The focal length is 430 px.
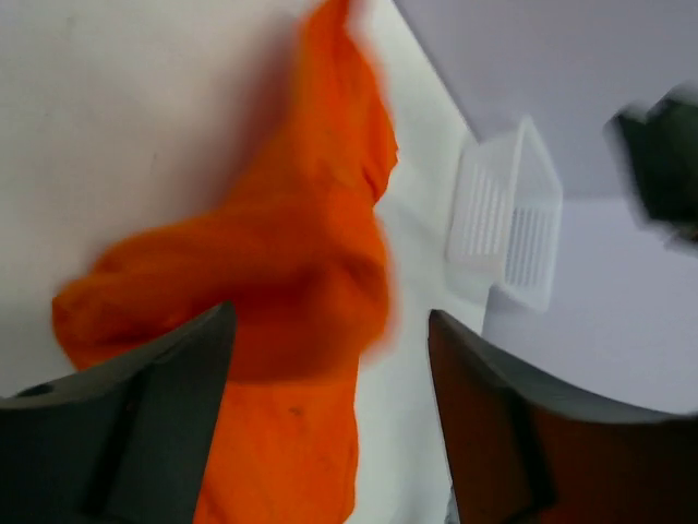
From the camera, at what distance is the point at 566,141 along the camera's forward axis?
2.367 ft

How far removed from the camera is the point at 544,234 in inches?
34.58

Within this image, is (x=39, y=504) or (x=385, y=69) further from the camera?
(x=385, y=69)

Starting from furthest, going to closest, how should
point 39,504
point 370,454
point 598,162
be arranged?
point 598,162
point 370,454
point 39,504

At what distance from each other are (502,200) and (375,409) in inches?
13.38

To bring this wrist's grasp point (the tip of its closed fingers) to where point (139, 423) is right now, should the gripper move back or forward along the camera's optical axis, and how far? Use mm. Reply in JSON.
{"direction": "back", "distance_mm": 67}

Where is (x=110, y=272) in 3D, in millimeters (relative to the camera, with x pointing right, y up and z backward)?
(-143, -5, -255)

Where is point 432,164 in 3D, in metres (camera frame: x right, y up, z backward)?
(0.123, 0.145, -0.617)

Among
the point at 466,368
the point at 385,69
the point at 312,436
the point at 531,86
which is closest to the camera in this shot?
the point at 466,368

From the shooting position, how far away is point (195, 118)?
309mm

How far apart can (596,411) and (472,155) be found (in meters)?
0.653

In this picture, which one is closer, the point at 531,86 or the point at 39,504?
the point at 39,504

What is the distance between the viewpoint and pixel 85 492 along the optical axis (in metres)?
0.069

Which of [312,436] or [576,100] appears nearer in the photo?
[312,436]

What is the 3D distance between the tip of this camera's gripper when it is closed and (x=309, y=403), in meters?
0.276

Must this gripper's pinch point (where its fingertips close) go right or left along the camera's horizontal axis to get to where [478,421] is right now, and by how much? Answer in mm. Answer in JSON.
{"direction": "right", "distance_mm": 34}

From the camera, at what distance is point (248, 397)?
33.3 centimetres

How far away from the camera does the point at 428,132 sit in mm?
596

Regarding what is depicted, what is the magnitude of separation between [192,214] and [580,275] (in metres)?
0.807

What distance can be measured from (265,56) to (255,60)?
0.012m

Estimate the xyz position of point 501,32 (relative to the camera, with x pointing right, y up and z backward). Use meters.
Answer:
(0.189, 0.286, -0.520)

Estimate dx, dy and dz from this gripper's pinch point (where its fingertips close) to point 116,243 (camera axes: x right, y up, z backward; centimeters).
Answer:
(-14.2, 3.1, -12.1)

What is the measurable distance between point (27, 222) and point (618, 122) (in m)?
0.370

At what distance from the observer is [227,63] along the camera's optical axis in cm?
32.6

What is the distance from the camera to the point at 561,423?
57 millimetres

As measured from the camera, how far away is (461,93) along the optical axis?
658 millimetres

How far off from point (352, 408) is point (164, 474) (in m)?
0.404
